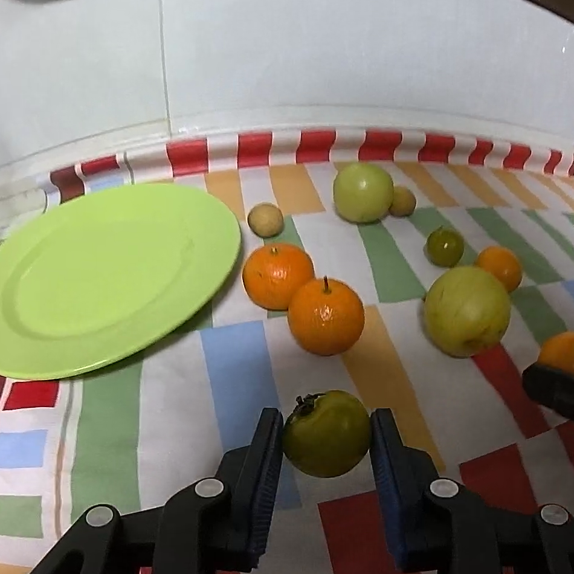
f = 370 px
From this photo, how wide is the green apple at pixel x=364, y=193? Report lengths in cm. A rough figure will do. 5 cm, roughly.
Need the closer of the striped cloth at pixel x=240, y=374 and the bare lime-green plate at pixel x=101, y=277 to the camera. Should be the striped cloth.
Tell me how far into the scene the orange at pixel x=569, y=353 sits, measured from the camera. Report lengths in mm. Depth: 141 mm.
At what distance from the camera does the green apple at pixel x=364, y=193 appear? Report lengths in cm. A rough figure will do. About 27 cm from the camera.
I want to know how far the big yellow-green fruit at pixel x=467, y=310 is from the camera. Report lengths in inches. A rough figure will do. I'd estimate 7 in.
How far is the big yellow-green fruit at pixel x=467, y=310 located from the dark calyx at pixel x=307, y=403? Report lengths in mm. The distance is about 106 mm.
